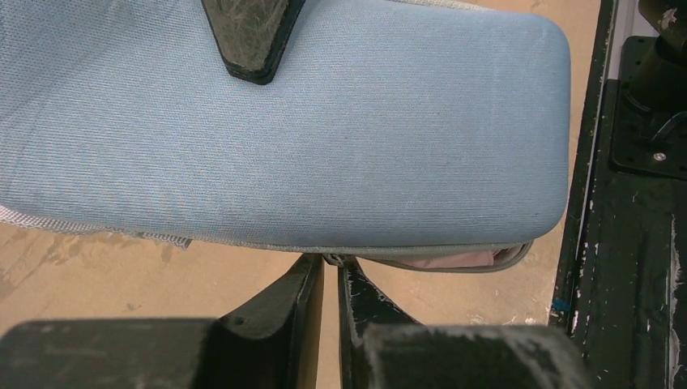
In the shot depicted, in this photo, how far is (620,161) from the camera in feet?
1.10

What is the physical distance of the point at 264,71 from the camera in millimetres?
96

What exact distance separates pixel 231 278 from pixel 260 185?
0.29 m

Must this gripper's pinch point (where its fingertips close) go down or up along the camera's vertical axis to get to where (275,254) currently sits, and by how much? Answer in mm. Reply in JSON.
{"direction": "down", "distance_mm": 36}

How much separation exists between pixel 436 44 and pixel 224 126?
0.07 metres

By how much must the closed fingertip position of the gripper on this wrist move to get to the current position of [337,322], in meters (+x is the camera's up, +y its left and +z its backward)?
(-0.089, 0.002, -0.165)

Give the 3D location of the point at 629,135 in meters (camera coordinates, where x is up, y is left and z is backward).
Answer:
(0.061, -0.285, -0.349)

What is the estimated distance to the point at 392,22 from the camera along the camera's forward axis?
0.10 metres

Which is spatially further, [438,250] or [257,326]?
[438,250]

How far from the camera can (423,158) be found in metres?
0.10

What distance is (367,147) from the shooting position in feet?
0.32

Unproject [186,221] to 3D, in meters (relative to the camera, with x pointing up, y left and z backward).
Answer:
(-0.007, 0.044, -0.096)

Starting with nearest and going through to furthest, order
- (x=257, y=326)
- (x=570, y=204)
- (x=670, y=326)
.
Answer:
(x=257, y=326), (x=670, y=326), (x=570, y=204)

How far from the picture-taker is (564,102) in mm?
103

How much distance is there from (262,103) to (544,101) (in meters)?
0.08

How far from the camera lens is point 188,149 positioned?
0.312 ft

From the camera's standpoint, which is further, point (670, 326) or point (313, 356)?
point (670, 326)

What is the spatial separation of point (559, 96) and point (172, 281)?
1.237ft

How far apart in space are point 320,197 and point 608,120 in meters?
0.40

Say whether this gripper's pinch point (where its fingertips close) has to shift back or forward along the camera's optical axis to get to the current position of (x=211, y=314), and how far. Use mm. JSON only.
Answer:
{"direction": "forward", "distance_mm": 187}

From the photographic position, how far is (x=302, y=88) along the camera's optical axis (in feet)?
0.32

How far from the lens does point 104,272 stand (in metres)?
0.38

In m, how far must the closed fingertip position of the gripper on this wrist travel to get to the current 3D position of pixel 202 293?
0.26

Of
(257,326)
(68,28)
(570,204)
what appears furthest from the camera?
(570,204)

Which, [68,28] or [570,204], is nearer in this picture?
[68,28]

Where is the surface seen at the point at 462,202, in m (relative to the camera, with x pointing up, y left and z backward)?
(-0.002, -0.032, -0.098)

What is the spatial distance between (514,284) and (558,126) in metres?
0.24
